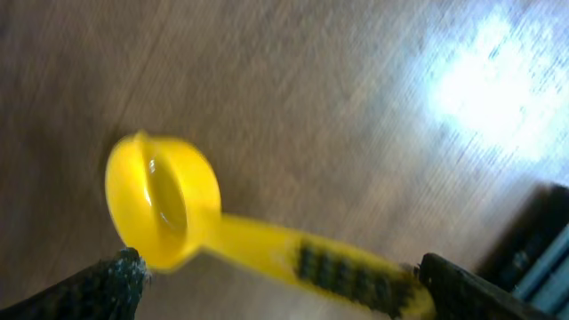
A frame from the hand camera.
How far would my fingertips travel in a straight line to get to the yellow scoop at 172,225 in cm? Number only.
9.5

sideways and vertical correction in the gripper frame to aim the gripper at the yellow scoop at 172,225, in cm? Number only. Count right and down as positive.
-6.3, 3.2

